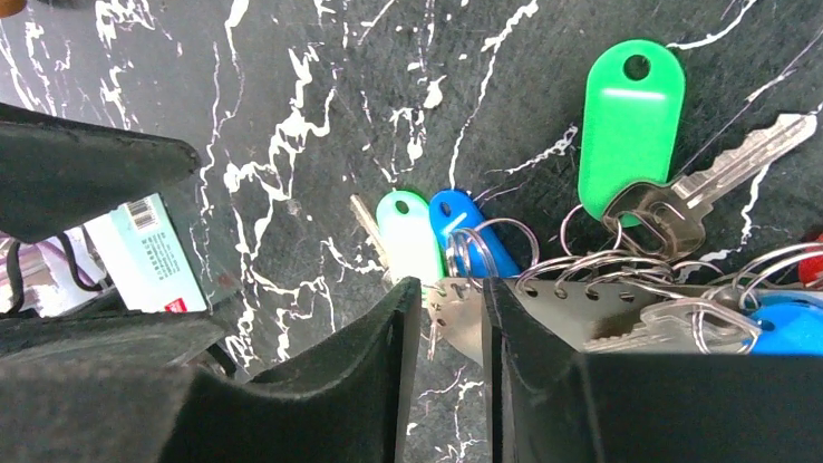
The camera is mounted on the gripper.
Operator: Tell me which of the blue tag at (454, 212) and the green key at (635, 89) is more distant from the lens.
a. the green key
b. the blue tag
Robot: b.
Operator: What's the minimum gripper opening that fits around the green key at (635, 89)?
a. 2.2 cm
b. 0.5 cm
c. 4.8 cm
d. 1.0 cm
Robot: a.
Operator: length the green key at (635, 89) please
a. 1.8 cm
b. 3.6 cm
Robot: b.
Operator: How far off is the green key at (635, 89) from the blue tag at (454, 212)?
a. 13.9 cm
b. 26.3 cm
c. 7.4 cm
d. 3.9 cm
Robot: c.
